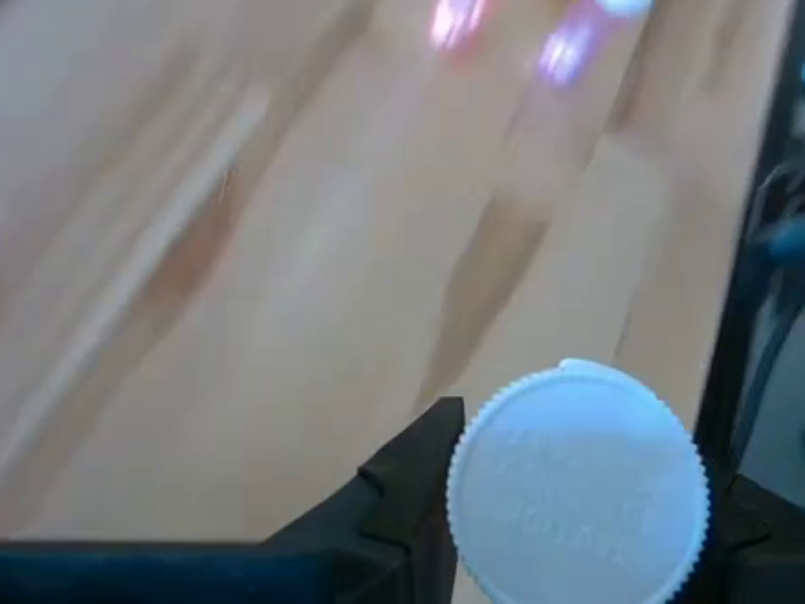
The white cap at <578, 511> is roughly 0.027 m across.
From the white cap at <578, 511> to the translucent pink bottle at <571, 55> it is 0.292 m.
